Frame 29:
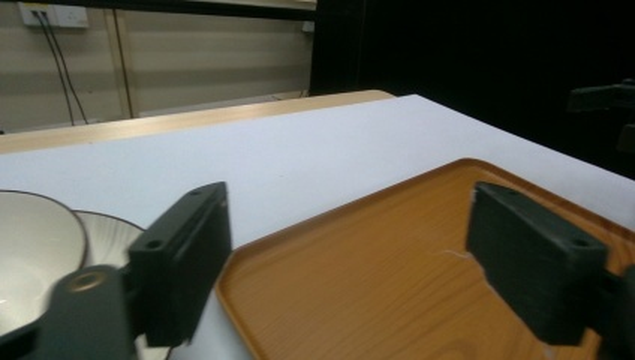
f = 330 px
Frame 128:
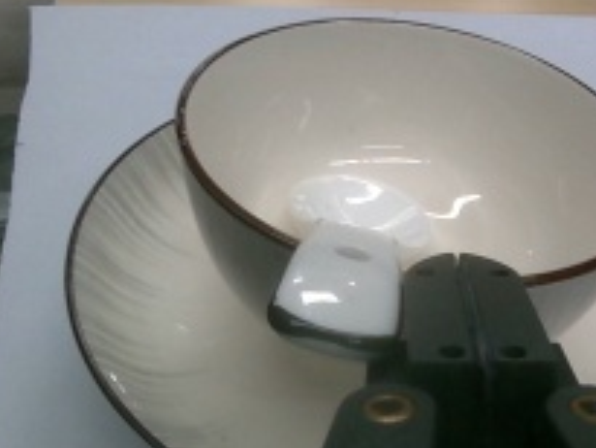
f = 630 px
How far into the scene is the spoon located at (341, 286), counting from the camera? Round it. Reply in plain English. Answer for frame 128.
The spoon located at (341, 286) sits 4 inches from the camera.
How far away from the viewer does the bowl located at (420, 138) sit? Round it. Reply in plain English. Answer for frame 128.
Seen from the camera, the bowl located at (420, 138) lies at a depth of 8 inches.
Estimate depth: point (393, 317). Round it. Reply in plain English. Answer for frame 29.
Looking through the camera, point (393, 317) is about 9 inches away.
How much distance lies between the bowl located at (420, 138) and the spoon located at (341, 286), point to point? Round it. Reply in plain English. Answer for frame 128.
The bowl located at (420, 138) and the spoon located at (341, 286) are 5 inches apart.
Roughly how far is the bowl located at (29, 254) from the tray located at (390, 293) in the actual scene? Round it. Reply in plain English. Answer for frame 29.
The bowl located at (29, 254) and the tray located at (390, 293) are 9 inches apart.
